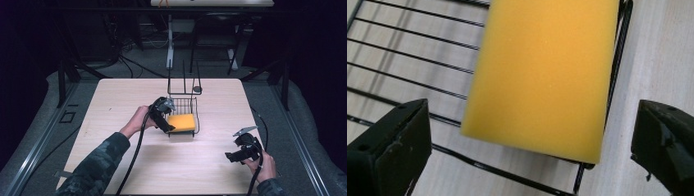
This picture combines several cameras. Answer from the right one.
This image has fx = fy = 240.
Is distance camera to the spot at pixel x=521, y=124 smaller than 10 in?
Yes
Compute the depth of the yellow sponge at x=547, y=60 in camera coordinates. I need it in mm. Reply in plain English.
The estimated depth of the yellow sponge at x=547, y=60 from the camera is 130 mm.
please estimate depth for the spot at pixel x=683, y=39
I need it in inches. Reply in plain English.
The camera sees the spot at pixel x=683, y=39 at a depth of 7.5 in.
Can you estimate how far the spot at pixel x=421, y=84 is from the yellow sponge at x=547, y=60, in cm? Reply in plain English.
The segment joining the yellow sponge at x=547, y=60 and the spot at pixel x=421, y=84 has a length of 11.9 cm.
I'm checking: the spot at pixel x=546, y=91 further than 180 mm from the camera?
No
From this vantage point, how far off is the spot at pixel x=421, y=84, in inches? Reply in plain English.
Along the camera's viewing axis, the spot at pixel x=421, y=84 is 7.8 in out.
